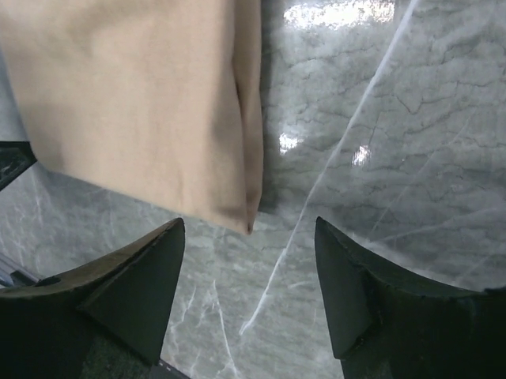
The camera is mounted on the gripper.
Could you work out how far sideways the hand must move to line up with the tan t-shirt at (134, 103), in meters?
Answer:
0.067 m to the left
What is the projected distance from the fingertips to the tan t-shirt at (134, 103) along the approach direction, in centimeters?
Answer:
7.0 cm
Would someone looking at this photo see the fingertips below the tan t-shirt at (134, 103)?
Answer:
yes
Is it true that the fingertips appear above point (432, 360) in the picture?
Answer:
yes
